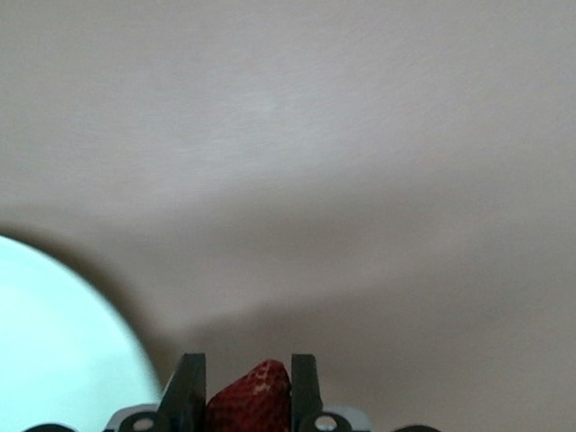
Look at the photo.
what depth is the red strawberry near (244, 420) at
Roughly 14.7 centimetres
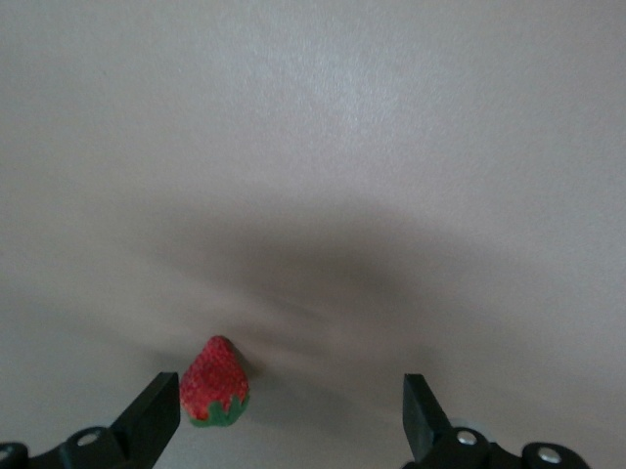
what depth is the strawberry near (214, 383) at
Roughly 16.7 centimetres
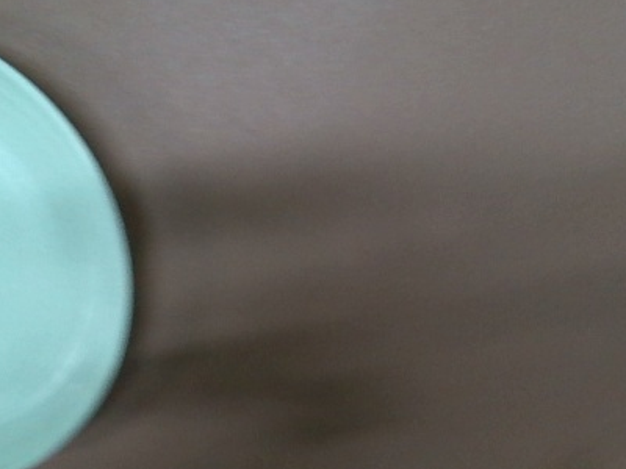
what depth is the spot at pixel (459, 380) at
Roughly 27.9 centimetres
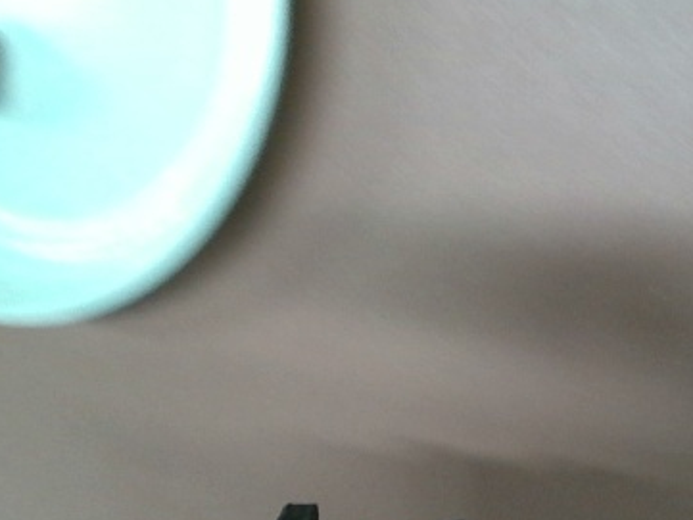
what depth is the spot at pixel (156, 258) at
Roughly 22.6 centimetres
